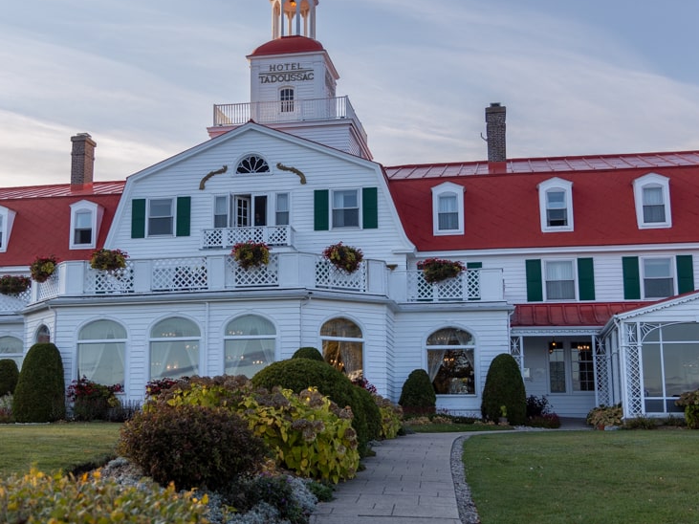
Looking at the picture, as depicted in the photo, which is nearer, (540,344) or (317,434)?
(317,434)

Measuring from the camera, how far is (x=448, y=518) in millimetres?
10210

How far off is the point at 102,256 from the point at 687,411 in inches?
555

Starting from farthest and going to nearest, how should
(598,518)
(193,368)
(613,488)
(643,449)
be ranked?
(193,368) → (643,449) → (613,488) → (598,518)

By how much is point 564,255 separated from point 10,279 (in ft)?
52.8

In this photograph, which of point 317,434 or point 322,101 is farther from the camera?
point 322,101

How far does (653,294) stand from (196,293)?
45.0 ft

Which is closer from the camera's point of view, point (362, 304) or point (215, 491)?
point (215, 491)

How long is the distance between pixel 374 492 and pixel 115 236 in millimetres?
19126

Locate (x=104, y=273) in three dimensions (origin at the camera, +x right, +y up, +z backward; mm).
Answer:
(-6181, -302, -24885)

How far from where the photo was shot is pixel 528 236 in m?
30.2

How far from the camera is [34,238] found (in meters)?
32.2

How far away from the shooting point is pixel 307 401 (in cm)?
1325

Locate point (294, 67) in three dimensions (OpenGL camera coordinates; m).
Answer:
(-1.94, 6.77, -34.61)

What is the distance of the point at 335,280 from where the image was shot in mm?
24730

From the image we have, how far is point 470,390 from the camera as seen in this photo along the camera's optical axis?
1037 inches

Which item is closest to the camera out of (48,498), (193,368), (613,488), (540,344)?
(48,498)

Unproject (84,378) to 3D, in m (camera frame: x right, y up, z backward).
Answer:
(-6.58, -2.89, -24.46)

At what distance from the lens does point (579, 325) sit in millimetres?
27559

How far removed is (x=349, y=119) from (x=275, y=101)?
9.44 feet

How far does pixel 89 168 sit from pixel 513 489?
28.7m

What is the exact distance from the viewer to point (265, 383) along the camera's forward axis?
50.1 ft

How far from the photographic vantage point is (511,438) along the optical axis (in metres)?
19.4
